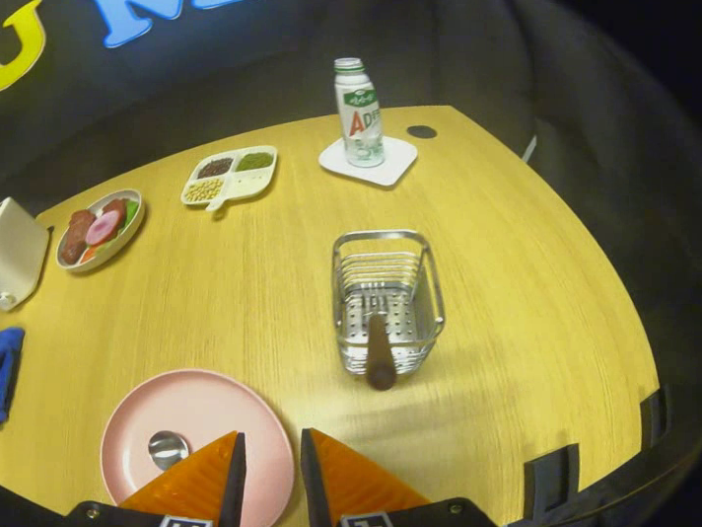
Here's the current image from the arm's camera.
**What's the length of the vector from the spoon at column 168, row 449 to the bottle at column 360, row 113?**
501 mm

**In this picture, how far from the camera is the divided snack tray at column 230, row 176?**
488 mm

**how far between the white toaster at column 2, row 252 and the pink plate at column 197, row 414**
486 mm

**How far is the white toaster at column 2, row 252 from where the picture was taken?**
299 mm

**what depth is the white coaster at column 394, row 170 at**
473 mm

